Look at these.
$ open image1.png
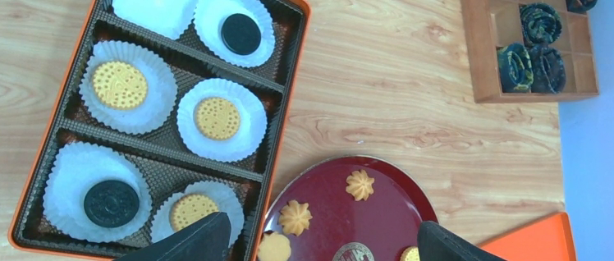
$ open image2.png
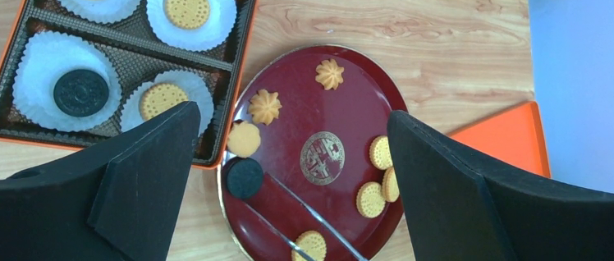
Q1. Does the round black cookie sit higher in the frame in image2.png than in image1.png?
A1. Yes

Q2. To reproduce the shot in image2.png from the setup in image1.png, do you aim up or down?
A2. Down

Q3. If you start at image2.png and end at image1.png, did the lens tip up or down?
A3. Up

